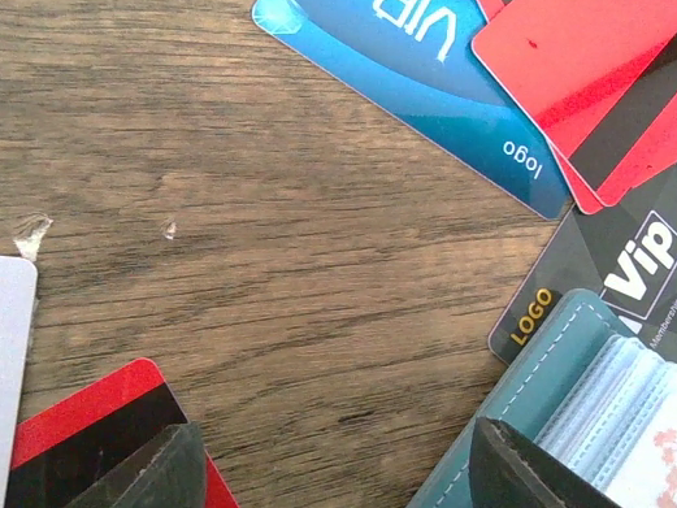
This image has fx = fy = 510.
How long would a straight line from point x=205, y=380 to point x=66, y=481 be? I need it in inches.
1.2

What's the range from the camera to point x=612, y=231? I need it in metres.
0.129

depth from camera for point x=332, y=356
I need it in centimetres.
10.7

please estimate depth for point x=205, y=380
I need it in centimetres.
10.0

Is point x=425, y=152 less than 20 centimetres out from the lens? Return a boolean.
True

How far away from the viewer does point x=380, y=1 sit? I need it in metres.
0.117

